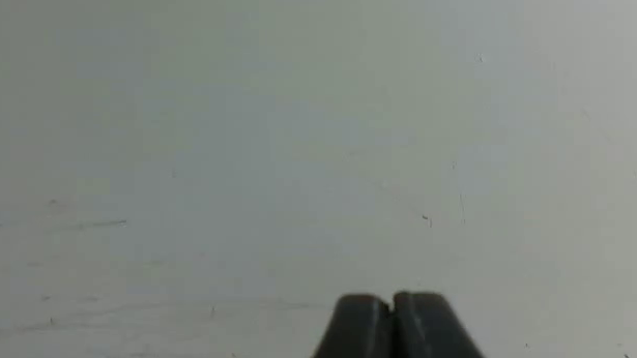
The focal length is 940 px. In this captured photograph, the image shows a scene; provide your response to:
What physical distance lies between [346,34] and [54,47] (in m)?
0.209

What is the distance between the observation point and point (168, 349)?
724mm

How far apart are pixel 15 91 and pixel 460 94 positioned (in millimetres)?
320

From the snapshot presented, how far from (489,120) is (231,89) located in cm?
18.4

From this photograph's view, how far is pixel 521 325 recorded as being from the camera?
2.270 feet

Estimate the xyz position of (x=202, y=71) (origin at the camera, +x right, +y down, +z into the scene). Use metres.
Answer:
(-0.082, -0.076, 0.668)

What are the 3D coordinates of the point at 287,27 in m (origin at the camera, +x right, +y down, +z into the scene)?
(-0.022, -0.106, 0.653)

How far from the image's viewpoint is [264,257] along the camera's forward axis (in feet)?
2.289

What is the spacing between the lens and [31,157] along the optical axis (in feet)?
2.290

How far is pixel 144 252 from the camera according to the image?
0.707 meters

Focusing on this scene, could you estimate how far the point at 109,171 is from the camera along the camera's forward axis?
0.694m

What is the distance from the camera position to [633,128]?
0.646m

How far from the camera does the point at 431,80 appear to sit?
0.651 meters

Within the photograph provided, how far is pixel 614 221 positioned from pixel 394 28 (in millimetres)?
209

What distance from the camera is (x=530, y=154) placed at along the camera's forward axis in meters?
0.658

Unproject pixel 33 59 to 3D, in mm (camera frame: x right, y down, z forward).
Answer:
(-203, -86, 679)

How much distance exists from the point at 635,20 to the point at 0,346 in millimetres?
525

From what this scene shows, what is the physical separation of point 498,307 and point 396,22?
0.731ft
